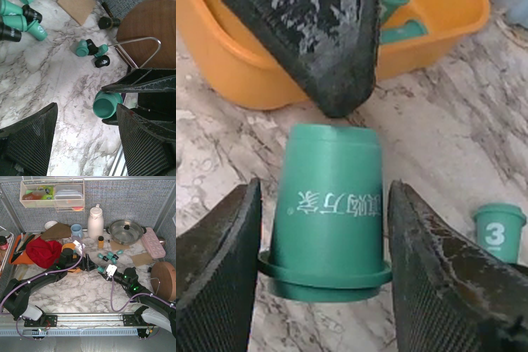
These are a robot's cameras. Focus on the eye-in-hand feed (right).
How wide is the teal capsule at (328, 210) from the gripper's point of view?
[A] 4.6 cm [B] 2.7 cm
B
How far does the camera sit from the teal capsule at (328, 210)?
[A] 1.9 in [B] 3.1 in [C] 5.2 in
C
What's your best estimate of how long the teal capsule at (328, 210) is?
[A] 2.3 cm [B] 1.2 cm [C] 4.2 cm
C
